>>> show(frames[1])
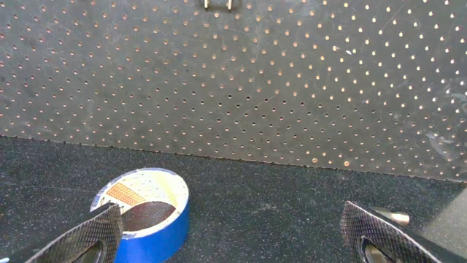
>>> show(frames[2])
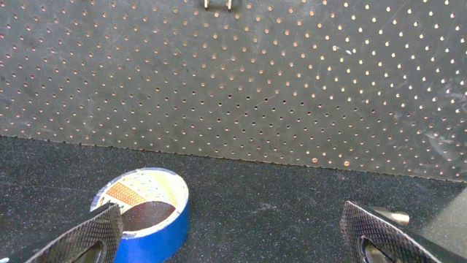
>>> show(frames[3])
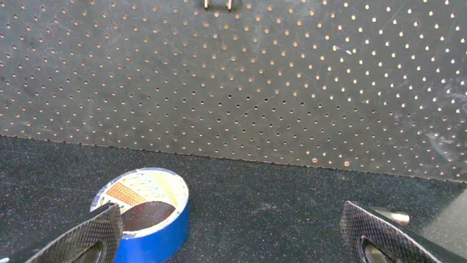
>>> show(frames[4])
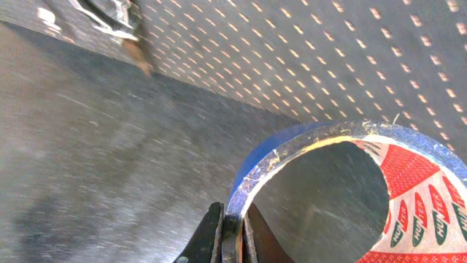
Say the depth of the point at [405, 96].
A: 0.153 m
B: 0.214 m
B

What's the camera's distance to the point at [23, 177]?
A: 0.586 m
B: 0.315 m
B

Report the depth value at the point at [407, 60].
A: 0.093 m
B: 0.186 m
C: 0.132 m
B

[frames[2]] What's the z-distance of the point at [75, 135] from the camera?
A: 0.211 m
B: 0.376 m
B

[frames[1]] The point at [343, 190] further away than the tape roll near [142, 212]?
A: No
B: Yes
B

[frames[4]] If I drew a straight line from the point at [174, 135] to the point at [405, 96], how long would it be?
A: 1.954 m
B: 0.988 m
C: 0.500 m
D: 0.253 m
D

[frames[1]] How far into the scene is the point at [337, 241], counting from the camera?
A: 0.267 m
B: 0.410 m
A

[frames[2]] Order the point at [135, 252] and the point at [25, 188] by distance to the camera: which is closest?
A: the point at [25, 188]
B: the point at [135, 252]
B

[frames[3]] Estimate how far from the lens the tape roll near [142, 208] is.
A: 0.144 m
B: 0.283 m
B

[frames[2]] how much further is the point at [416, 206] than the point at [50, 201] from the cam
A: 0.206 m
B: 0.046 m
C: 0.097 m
B

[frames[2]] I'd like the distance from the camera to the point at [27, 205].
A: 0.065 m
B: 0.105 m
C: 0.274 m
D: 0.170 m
C

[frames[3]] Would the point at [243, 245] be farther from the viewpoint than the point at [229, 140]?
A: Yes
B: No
B

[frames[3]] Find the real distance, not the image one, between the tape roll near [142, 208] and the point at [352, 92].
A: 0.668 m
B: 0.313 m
B

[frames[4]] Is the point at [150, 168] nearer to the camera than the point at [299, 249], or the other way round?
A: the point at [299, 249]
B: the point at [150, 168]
A

